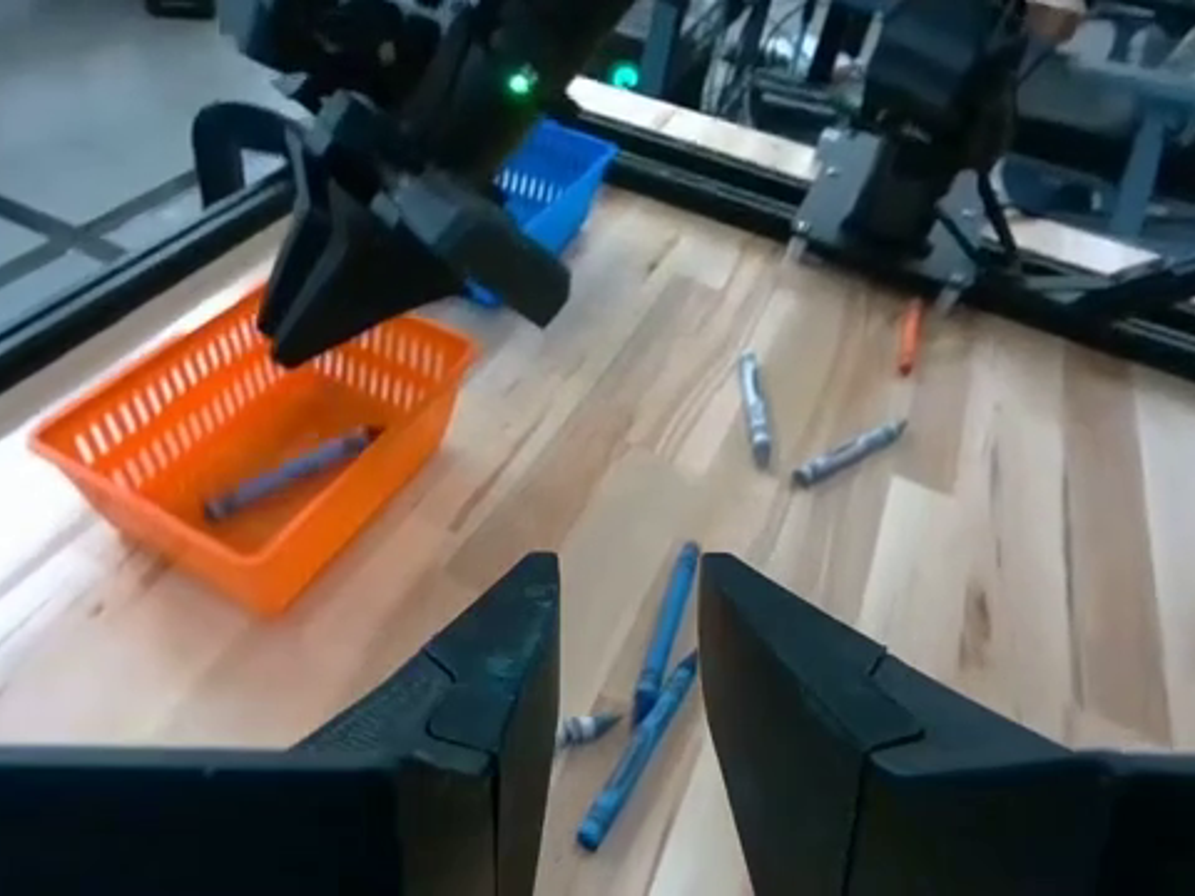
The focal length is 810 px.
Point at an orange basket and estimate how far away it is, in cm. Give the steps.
Position in the image: (205, 414)
Endpoints: (188, 334), (375, 513)
Apparent span = √((375 - 188)² + (513 - 334)²) = 259 px
True span ≈ 11.5 cm
Depth = focal length × true span / apparent span = 810 × 11.5 / 259 = 36.0 cm
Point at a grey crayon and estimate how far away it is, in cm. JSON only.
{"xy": [875, 439], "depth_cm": 43.6}
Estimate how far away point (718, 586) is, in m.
0.094
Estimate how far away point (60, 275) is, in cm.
186.7
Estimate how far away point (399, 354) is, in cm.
39.0
